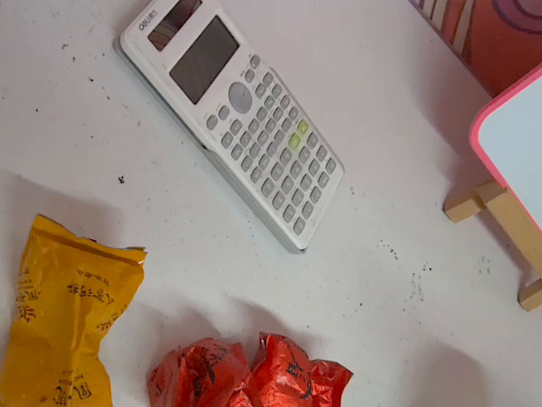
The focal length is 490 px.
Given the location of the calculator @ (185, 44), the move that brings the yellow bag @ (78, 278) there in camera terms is 4.2cm right, 13.1cm up and 8.4cm forward.
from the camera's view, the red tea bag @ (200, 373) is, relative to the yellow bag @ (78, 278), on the right.
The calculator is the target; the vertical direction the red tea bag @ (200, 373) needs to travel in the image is up.
